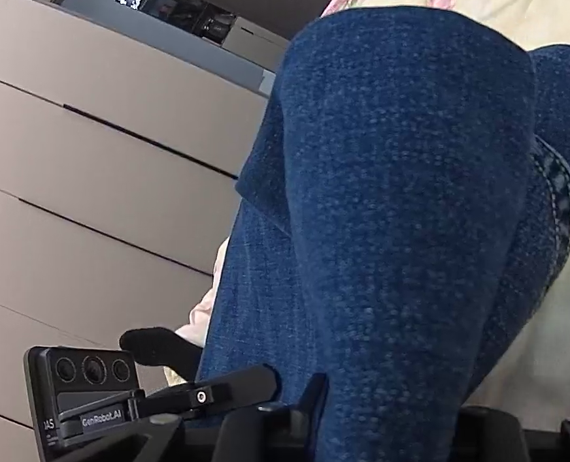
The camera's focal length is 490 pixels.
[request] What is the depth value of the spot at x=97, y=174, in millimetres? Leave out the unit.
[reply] 1993
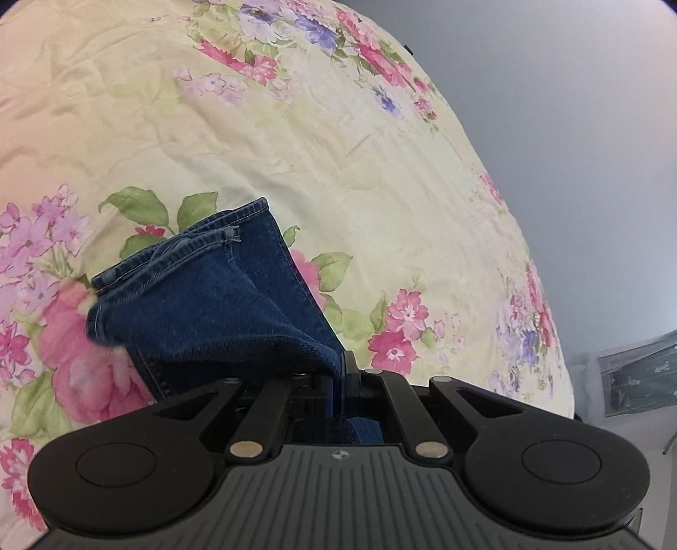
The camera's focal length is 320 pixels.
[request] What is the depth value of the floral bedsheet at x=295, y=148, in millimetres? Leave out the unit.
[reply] 362
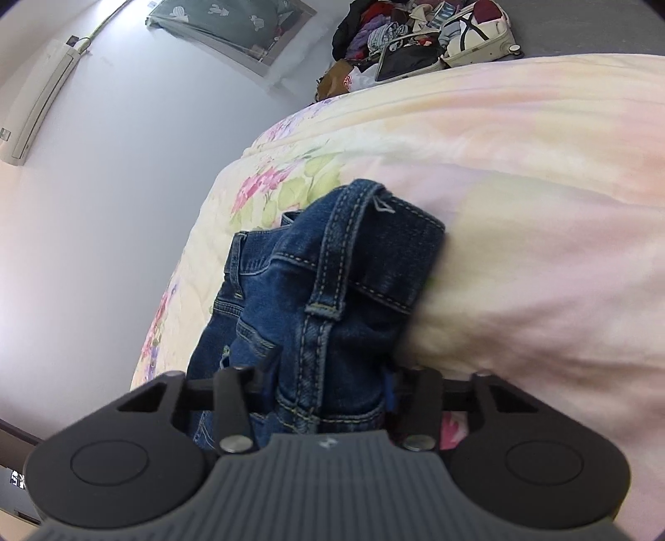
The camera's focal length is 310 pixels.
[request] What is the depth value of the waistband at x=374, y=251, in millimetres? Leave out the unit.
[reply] 107
